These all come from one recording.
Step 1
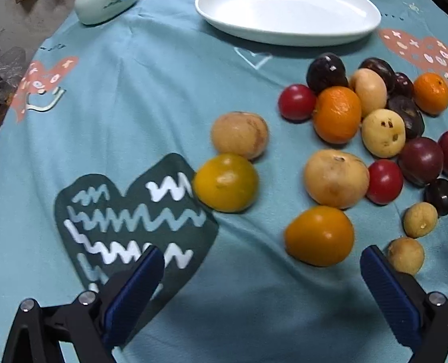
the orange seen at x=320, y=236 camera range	127 millimeters.
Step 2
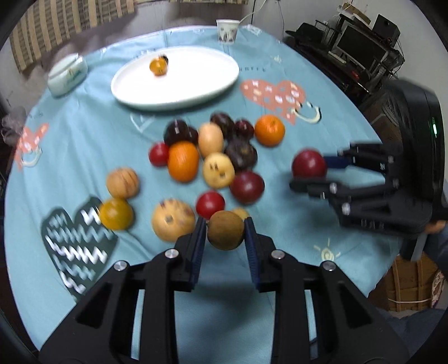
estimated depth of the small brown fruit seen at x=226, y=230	106 millimeters.
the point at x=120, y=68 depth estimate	321 millimeters.
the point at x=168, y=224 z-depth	155 millimeters.
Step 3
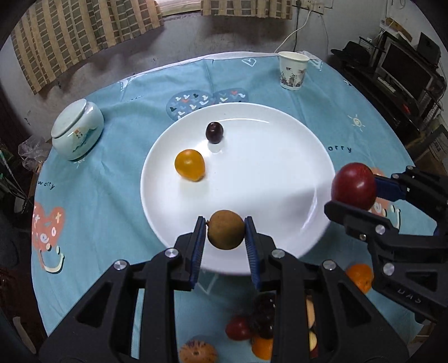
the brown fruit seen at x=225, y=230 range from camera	105 millimeters.
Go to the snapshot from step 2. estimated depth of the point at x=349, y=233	196 millimeters.
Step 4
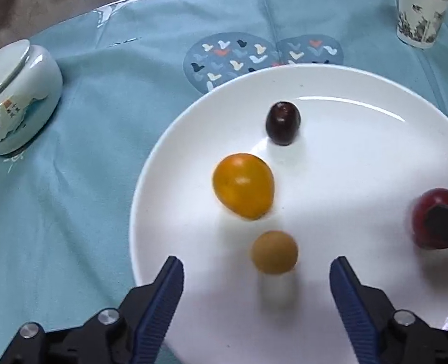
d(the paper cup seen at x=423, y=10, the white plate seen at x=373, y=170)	218 millimeters.
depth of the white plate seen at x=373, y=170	194 millimeters.
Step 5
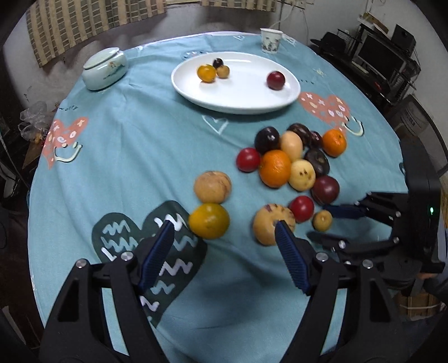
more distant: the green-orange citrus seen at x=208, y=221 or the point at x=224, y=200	The point at x=224, y=200.
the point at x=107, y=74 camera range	289 millimeters.
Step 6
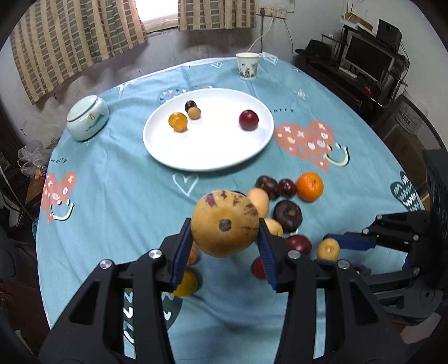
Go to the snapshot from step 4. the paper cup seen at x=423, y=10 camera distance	224 millimeters.
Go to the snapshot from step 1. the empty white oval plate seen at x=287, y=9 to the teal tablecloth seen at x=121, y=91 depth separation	42 millimeters.
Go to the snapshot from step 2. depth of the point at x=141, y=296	133 millimeters.
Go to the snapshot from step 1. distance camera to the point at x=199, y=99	218 millimeters.
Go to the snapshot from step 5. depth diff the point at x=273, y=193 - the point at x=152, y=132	-37 millimeters.
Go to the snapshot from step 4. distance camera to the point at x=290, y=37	285 millimeters.
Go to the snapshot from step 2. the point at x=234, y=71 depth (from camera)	288 millimeters.
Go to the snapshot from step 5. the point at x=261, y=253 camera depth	173 millimeters.
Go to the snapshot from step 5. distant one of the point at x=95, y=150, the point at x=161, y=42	The point at x=161, y=42.
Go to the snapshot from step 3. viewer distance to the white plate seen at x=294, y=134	247 millimeters.
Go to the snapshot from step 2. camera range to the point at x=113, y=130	231 millimeters.
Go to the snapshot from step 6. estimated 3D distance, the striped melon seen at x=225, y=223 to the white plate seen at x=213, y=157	209 millimeters.
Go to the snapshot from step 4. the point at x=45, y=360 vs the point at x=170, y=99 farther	The point at x=170, y=99.
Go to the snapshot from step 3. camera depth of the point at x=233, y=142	260 millimeters.
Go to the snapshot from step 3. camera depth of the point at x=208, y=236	110 millimeters.
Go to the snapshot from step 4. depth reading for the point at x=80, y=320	173 millimeters.
